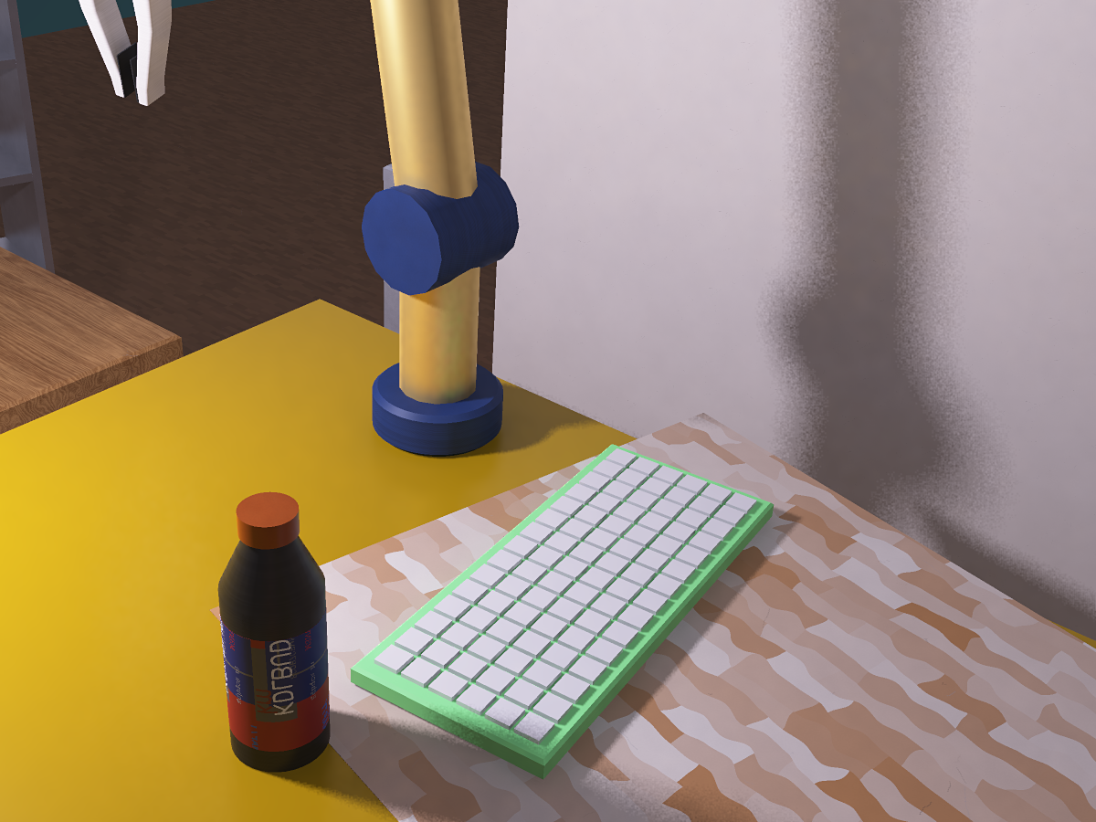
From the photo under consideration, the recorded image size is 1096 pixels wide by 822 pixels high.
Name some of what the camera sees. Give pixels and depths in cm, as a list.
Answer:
- keyboard (564, 607): 80.8 cm

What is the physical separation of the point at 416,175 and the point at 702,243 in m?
0.413

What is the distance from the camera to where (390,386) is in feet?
3.252

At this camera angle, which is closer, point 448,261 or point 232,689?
point 232,689

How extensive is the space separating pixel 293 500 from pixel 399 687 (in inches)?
5.76

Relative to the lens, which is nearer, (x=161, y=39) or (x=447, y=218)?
(x=447, y=218)

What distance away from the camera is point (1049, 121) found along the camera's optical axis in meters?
0.998

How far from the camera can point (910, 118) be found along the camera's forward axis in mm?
1064

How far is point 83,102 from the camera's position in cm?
445.7

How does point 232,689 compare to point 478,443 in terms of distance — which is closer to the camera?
point 232,689

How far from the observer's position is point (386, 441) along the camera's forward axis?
0.983 metres

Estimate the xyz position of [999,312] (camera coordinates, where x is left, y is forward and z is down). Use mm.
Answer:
(-365, 1079, -79)

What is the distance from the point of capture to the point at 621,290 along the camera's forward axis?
51.79 inches

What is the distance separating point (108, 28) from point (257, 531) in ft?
1.943

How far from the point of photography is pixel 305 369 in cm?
107.8

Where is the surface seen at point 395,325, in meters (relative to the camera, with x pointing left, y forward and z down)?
(0.248, 2.172, -0.139)

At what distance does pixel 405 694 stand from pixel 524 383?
734mm

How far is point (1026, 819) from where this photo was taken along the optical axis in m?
0.705
